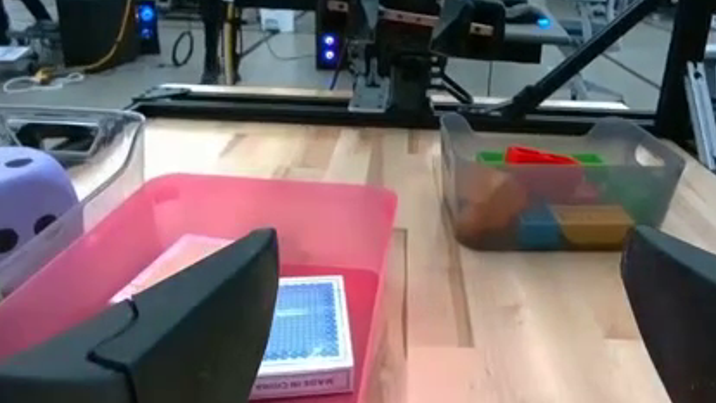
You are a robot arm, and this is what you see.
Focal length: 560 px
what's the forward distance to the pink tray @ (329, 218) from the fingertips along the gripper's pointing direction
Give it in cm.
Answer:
28.7 centimetres
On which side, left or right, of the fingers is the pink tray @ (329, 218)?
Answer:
left
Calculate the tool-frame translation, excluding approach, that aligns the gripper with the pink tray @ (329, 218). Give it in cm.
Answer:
left by 6.9 centimetres and down by 13.7 centimetres
